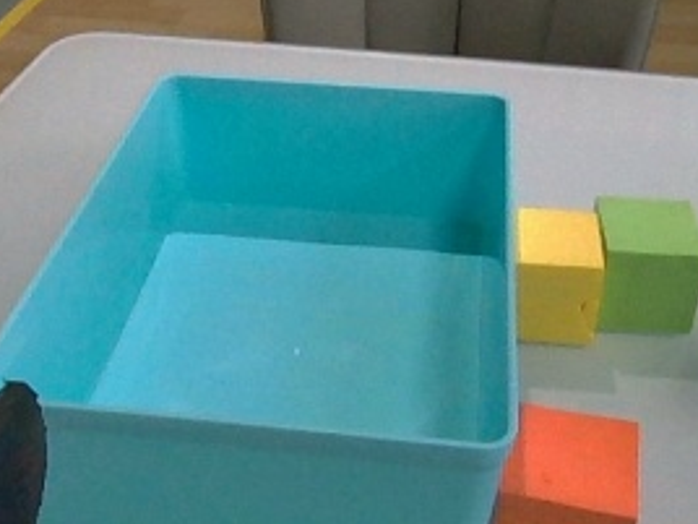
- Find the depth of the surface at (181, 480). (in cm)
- About 46.8 centimetres.
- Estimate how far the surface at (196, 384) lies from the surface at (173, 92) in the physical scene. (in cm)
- Close to 21.2 centimetres.
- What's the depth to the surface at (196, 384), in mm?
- The surface at (196, 384) sits about 605 millimetres away.
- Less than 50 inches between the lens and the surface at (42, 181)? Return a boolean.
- True
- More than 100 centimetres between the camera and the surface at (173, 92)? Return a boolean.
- False
